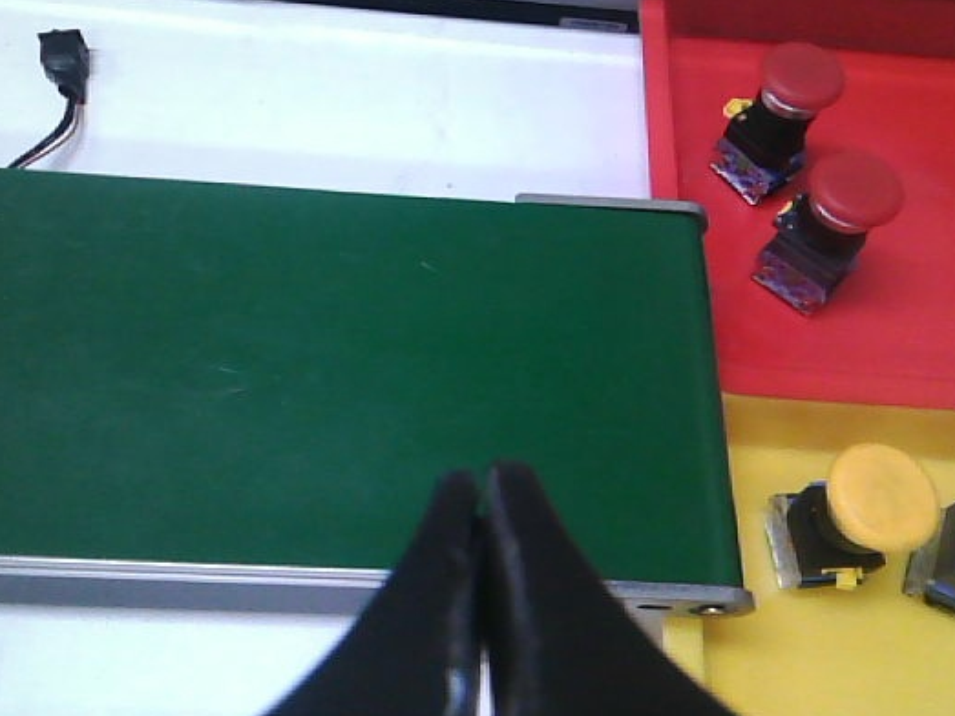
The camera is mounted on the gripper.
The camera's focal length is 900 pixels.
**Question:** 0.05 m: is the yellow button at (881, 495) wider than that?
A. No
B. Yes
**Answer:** A. No

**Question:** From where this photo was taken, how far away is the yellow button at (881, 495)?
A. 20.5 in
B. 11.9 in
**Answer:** B. 11.9 in

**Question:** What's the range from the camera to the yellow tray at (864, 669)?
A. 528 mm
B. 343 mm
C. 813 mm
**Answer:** B. 343 mm

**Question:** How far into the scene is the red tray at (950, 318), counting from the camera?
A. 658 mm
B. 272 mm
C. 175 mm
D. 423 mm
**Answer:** D. 423 mm

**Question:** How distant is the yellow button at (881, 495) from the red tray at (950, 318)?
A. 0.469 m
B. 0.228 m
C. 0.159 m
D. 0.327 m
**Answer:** C. 0.159 m

